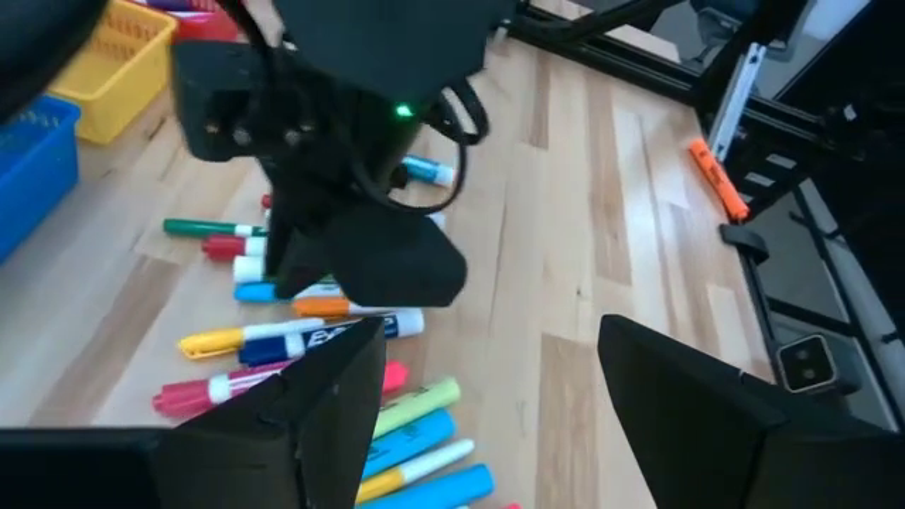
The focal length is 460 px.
sideways and up-down gripper shift to the pink marker at (x=187, y=398): Left by 16.1 cm, down by 10.5 cm.
forward gripper travel left to the white cap at (x=246, y=263): 19.3 cm.
end effector approach distance the pink marker at (x=187, y=398): 11.6 cm.
the white cap at (x=246, y=263) side-to-side offset from the jaws: Left by 15.2 cm.
